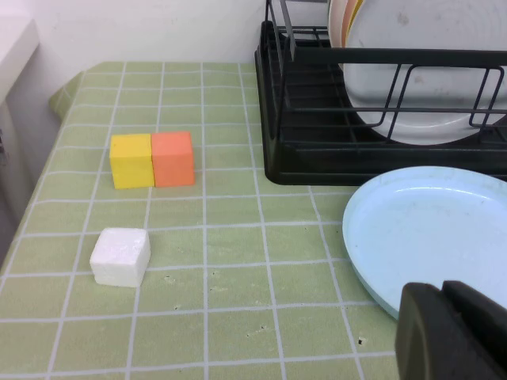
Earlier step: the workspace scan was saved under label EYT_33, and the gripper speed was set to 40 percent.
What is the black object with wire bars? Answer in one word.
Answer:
Rack
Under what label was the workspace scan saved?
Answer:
The workspace scan was saved under label EYT_33.
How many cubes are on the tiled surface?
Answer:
Three cubes
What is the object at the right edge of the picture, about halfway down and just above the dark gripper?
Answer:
It is a light blue plate.
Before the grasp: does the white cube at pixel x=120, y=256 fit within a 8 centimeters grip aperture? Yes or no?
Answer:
Yes
